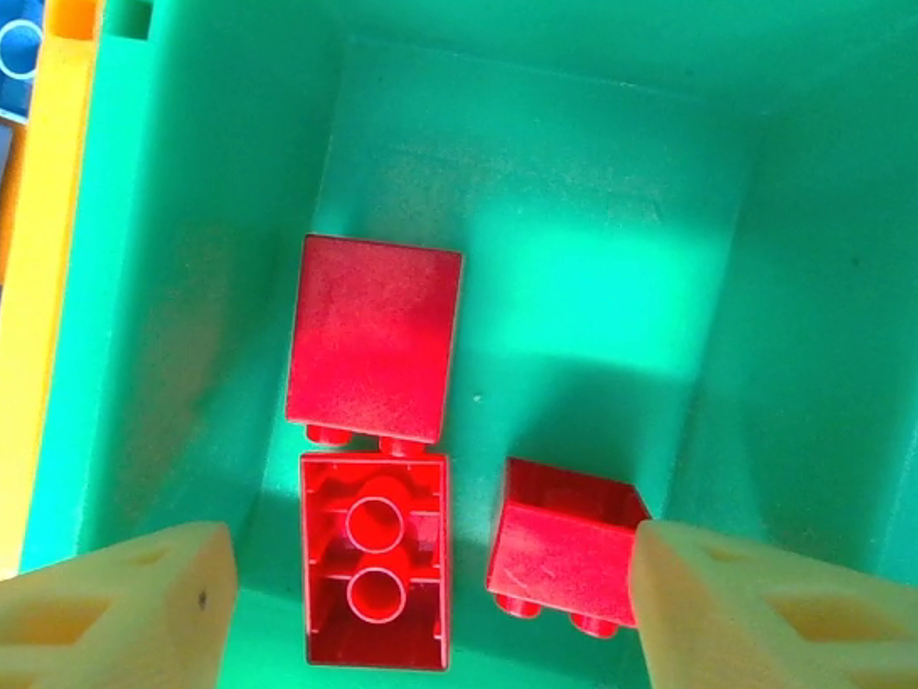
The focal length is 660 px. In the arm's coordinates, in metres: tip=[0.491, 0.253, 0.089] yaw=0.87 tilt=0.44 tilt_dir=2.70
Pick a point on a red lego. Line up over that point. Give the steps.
Red lego: at (566, 528)
Spot straight below the gripper: (464, 440)
Gap right in the image ≈ 0.023 m
Gap up in the image ≈ -0.010 m
Image right, in the arm's axes = (cos(yaw), sin(yaw)) = (cos(0.87), sin(0.87)) = (0.645, 0.764)
Image up, in the arm's axes = (-sin(yaw), cos(yaw)) = (-0.764, 0.645)
Move = gap right × image right + gap up × image up = 0.023 × (0.645, 0.764) + (-0.010) × (-0.764, 0.645) = (0.022, 0.011) m
Target = tip + move = (0.491, 0.253) + (0.022, 0.011) = (0.513, 0.264) m
Distance to move = √(0.022² + 0.011²) = 0.025 m
Lined up to begin with (within 0.02 m)? 0.025 ≥ 0.02, so no
